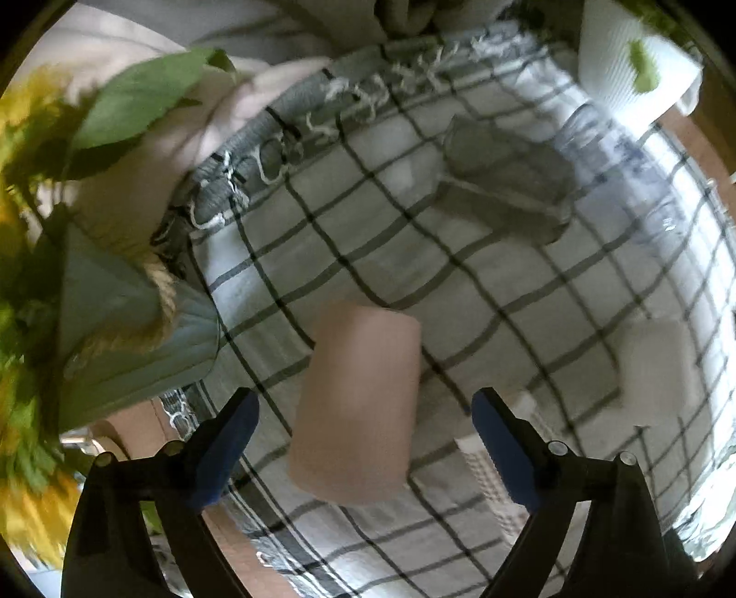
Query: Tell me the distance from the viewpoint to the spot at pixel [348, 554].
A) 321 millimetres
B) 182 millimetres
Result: B) 182 millimetres
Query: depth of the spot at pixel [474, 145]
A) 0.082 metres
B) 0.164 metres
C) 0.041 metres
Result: B) 0.164 metres
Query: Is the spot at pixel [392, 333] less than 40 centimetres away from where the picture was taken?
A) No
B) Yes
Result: B) Yes
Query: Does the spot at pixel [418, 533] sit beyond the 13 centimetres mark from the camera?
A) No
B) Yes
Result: B) Yes
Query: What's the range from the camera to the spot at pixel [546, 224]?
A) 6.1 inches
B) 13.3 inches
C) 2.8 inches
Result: A) 6.1 inches
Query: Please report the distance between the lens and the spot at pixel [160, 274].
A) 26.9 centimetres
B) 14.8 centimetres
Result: B) 14.8 centimetres
